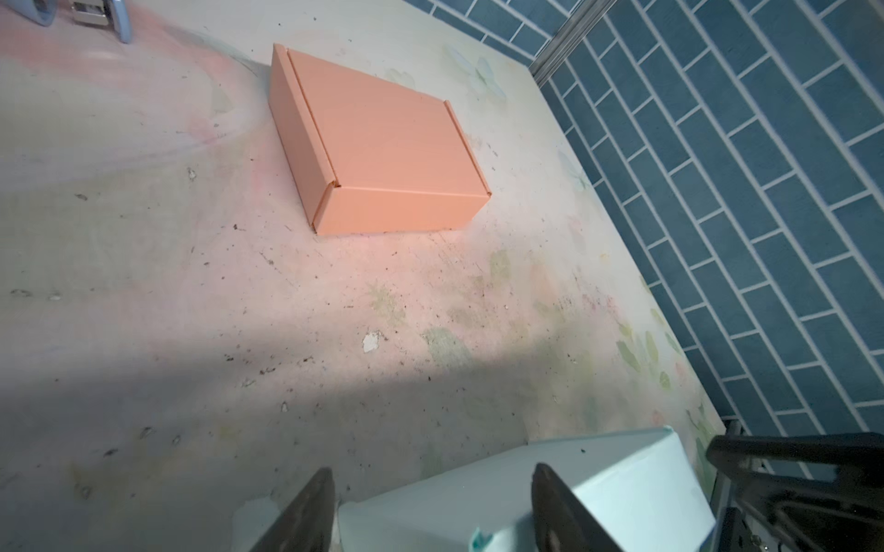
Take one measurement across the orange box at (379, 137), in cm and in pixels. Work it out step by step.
True size ≈ 11.3 cm
Edges: (377, 78), (383, 231)
Size in the image = √((383 − 377)² + (231 − 78)²) = 153 px
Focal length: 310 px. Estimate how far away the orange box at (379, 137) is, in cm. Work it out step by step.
Depth = focal length × true size / size in the image = 310 × 11.3 / 153 = 22.9 cm
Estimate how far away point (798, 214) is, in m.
0.46
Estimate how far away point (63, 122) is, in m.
0.15
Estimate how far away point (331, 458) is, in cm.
16.4
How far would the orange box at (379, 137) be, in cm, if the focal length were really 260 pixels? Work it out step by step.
Depth = focal length × true size / size in the image = 260 × 11.3 / 153 = 19.2 cm
